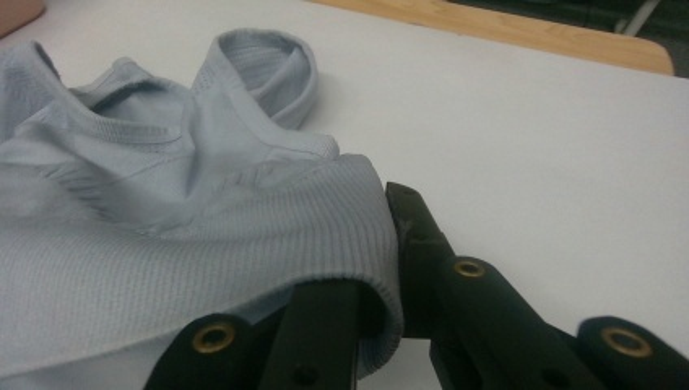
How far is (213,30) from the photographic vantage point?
1.135 feet

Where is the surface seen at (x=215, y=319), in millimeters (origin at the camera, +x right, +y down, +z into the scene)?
(-23, 22, 62)

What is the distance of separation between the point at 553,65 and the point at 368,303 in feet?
1.063

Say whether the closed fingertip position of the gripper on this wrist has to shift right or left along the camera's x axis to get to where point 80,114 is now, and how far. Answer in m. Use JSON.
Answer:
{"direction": "left", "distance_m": 0.179}

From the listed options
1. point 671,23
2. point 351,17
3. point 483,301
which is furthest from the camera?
point 671,23

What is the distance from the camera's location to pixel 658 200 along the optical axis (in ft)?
0.734

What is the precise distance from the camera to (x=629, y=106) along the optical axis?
0.275m

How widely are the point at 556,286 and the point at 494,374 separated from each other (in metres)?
0.172

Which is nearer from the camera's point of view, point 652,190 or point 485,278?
point 485,278

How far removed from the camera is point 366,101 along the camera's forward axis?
283mm

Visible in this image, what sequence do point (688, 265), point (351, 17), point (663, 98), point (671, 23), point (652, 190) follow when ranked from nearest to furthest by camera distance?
1. point (688, 265)
2. point (652, 190)
3. point (663, 98)
4. point (351, 17)
5. point (671, 23)

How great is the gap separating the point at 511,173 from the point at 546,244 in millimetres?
54

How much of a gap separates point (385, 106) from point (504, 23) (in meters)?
0.214

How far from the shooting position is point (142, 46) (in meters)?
0.331

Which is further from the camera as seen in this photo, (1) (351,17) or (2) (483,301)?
(1) (351,17)

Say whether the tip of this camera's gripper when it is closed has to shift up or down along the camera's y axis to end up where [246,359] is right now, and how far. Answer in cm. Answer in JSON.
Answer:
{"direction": "down", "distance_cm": 2.0}

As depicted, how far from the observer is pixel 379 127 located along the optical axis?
0.266 metres

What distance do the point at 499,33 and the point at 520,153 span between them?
193mm

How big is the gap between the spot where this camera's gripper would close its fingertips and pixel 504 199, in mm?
148

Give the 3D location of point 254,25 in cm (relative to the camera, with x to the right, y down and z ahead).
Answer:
(-8.9, -16.9, 35.0)

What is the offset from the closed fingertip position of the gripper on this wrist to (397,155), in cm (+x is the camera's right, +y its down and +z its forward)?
(2.9, -3.4, 13.7)

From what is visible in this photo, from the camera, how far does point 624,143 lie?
0.828 feet

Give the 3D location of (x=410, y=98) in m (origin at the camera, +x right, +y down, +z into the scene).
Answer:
(0.053, -0.077, 0.284)

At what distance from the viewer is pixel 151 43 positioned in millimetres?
335

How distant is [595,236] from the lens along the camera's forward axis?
20.9 cm

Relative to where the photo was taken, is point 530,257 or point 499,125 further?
point 499,125

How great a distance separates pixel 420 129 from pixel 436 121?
0.016 meters
